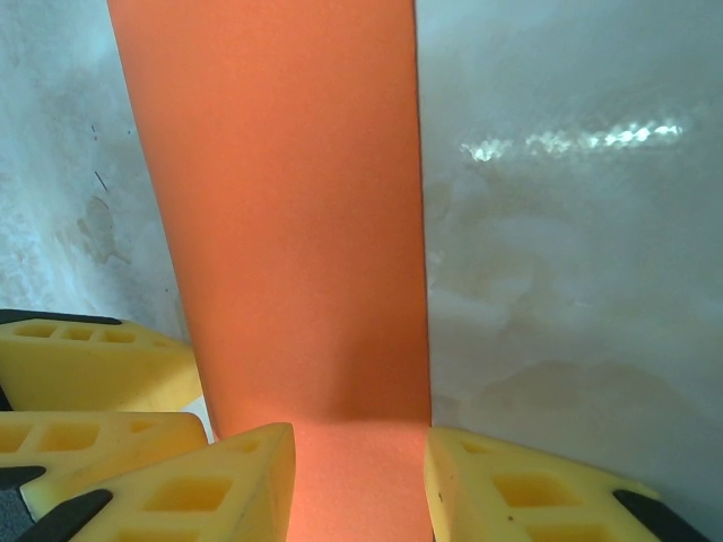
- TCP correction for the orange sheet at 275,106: 0.017 meters to the left, 0.065 meters up.
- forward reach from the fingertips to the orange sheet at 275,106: 0.021 meters.
